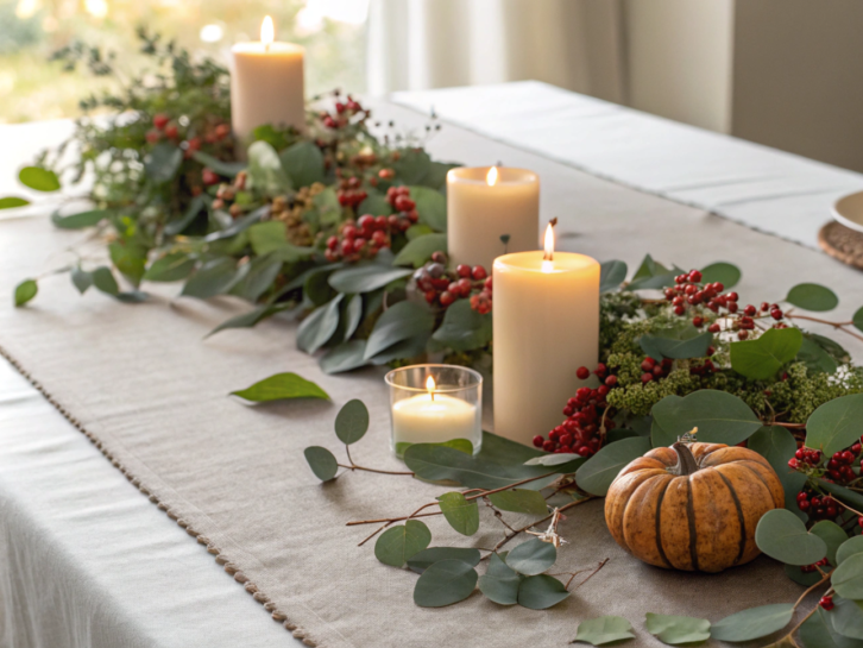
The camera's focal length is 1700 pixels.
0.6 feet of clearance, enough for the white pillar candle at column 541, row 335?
yes
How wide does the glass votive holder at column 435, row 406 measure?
about 0.2 feet
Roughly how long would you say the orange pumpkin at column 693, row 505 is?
about 0.4 feet
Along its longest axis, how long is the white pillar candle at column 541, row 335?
about 0.5 feet
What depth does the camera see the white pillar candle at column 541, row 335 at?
about 4.1 feet
